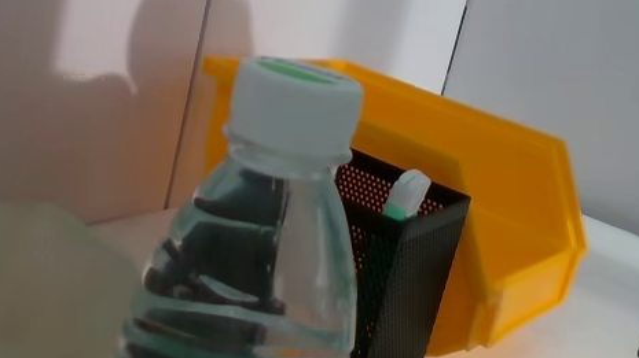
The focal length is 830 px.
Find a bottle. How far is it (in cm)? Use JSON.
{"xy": [237, 344], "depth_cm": 19.9}
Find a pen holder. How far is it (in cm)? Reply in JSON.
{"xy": [404, 257], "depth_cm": 33.9}
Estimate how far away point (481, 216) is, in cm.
53.7
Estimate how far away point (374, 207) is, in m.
0.416
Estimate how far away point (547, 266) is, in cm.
47.6
